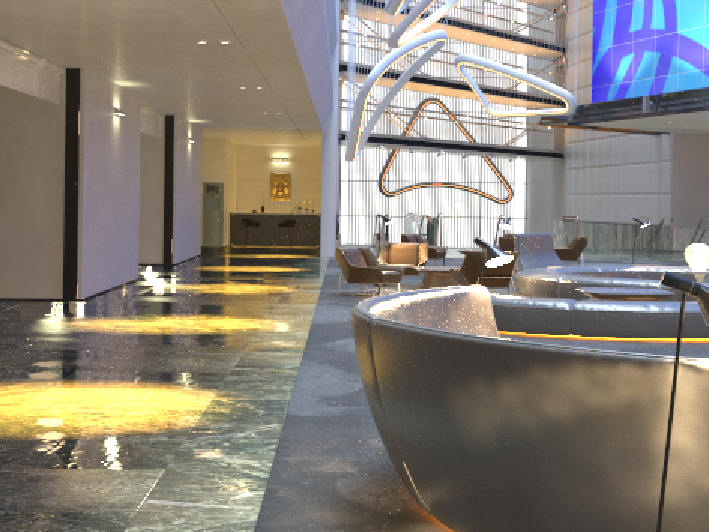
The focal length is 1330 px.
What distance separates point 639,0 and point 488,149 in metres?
16.4

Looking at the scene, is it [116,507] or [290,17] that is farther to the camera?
[290,17]

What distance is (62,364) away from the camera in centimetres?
1223

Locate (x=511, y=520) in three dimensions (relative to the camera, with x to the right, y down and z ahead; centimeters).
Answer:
(63, 102, 538)

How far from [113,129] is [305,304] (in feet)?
16.4

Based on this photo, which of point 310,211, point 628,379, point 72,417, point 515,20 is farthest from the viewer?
point 515,20

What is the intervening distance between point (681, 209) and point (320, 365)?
131ft

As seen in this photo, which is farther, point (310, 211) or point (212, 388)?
point (310, 211)

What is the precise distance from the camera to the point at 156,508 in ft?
21.8

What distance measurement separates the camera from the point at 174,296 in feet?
68.2

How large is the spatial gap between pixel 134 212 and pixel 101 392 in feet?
47.1

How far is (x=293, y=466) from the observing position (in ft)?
25.1

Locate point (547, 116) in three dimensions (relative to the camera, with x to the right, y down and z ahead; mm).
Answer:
(6598, -5110, 45237)

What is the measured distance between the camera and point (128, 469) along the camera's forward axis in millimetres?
7560

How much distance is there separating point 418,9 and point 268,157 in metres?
14.4

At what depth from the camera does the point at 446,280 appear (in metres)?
22.4

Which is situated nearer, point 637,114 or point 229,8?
point 229,8

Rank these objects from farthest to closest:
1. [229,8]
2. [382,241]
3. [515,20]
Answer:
1. [515,20]
2. [382,241]
3. [229,8]

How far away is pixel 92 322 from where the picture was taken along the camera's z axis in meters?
16.4

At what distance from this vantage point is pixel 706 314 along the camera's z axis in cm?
452

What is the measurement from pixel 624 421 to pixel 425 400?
108 cm

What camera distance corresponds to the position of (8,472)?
7440 millimetres

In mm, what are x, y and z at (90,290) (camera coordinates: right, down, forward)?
(-4040, 374, 20493)
